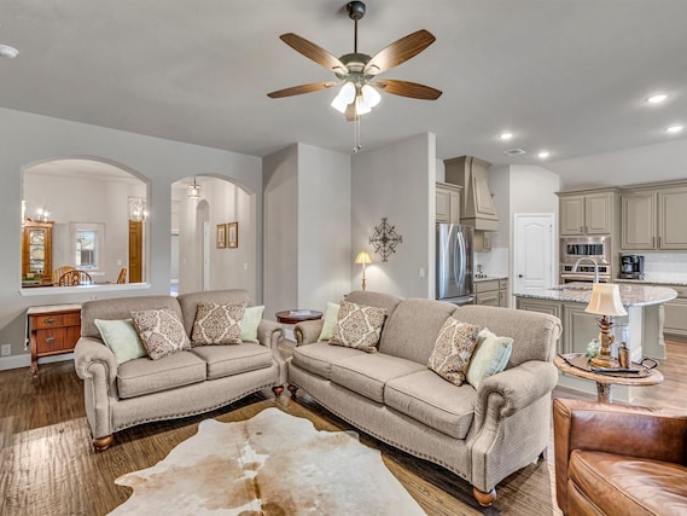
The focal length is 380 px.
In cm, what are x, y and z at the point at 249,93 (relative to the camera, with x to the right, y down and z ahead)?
(-95, -165, 381)

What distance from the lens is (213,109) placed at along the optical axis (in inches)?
167

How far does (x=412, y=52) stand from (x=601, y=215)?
5.88m

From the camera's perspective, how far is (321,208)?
18.9 ft

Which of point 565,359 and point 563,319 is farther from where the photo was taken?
point 563,319

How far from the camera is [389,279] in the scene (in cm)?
555

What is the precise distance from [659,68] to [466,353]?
3.07 meters

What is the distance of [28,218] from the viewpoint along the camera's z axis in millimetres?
7887

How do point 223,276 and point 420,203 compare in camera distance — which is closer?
point 420,203

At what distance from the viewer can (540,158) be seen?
642 centimetres

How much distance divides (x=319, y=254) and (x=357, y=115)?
3.14 metres

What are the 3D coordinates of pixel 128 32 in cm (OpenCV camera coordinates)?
(-156, -164, 276)

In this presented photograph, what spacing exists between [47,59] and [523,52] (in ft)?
12.8

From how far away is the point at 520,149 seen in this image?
19.1 feet

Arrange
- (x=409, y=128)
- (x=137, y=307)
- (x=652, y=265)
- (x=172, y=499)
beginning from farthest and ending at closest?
(x=652, y=265)
(x=409, y=128)
(x=137, y=307)
(x=172, y=499)

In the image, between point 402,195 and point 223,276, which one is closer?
point 402,195

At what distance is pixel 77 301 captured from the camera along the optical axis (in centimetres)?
487

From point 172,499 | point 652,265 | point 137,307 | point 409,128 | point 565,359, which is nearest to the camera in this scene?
point 172,499

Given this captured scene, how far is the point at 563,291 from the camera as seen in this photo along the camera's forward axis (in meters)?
4.40

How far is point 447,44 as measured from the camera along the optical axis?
286cm

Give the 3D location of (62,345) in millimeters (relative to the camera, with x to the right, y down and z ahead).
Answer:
(-3217, 995, 4373)

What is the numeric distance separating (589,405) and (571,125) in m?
4.10

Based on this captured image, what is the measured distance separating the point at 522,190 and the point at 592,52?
14.4 feet
